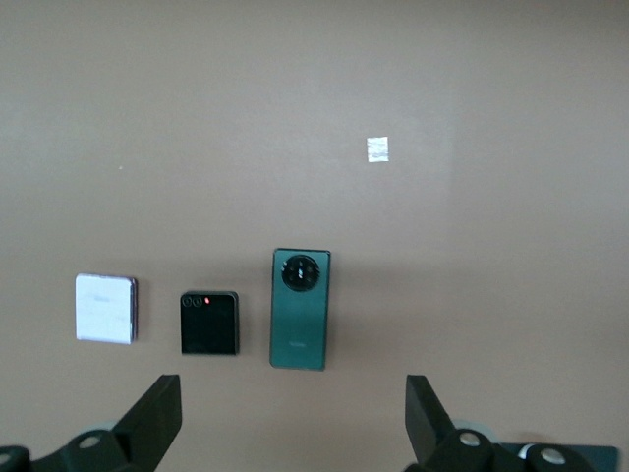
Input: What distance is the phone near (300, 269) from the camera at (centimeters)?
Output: 47.6 cm.
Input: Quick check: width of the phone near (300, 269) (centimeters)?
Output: 7.1 cm.
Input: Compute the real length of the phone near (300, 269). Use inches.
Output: 6.1 in.
